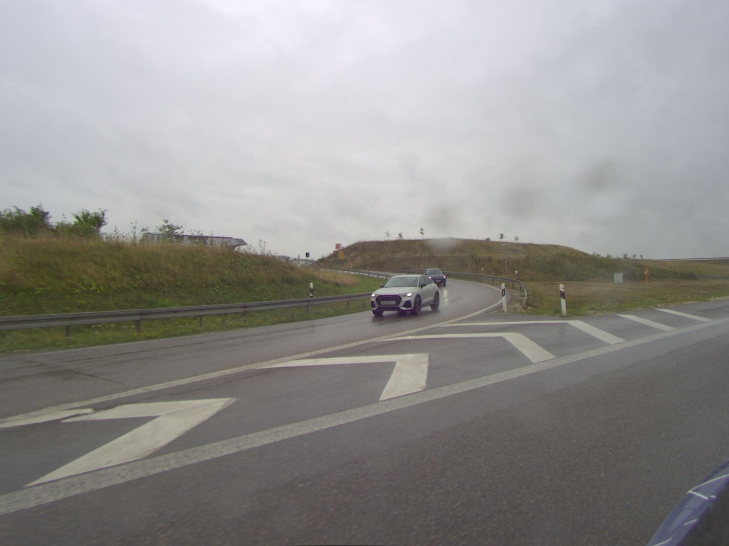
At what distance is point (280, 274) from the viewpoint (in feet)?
85.8

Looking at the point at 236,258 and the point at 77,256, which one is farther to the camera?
the point at 236,258

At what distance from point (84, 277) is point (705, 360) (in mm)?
17993

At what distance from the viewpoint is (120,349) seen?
9.23m

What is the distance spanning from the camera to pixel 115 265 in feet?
58.5

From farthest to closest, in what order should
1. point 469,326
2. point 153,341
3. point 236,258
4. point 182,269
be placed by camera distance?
point 236,258 > point 182,269 > point 469,326 > point 153,341

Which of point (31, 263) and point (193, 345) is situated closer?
point (193, 345)

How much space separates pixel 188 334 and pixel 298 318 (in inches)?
227

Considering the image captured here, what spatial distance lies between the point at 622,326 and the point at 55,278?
58.3 feet

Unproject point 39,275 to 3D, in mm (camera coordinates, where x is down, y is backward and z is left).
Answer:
(88, -15073, 11248)

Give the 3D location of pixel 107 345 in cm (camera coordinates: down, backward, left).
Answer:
(157, -989, 579)

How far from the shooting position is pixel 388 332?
10.9 m

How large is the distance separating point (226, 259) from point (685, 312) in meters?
20.3

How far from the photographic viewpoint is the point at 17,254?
1526 cm

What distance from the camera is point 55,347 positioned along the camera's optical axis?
33.0 ft

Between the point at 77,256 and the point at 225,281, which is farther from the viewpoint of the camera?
the point at 225,281

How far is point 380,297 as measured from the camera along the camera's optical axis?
17543mm

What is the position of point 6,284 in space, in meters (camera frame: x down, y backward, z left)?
(0.34, -13.81, 11.43)

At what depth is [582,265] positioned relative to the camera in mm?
63040

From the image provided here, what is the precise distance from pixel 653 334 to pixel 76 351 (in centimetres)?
1273

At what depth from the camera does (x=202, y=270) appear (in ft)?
70.4

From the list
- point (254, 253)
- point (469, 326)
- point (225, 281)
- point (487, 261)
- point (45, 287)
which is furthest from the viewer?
point (487, 261)

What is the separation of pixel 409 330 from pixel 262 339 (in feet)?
11.9
